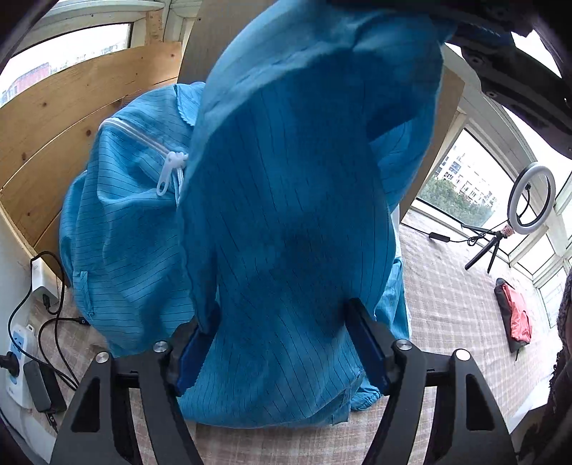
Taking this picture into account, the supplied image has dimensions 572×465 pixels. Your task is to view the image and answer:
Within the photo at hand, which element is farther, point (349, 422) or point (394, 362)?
point (349, 422)

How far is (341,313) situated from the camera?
0.102 m

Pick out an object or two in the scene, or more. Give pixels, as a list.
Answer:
- wooden board [72, 118]

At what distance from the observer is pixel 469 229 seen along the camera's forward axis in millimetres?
635

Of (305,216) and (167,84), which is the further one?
(167,84)

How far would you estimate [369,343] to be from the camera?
74 mm

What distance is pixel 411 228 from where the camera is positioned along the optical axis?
1.688 ft

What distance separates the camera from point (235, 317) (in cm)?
9.0

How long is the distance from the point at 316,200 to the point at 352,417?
0.287 m

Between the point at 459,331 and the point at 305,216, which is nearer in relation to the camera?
the point at 305,216

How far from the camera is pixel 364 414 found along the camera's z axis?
0.211 meters

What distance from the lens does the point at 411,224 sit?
528mm

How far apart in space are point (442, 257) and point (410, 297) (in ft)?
0.759

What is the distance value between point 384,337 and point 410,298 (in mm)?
362

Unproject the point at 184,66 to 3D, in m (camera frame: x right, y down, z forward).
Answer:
(-0.185, -0.329, 0.285)

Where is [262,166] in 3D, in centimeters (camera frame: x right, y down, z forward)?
(-0.7, -2.6, 7.2)

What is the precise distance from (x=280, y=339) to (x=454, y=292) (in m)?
0.537

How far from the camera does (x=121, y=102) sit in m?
0.232
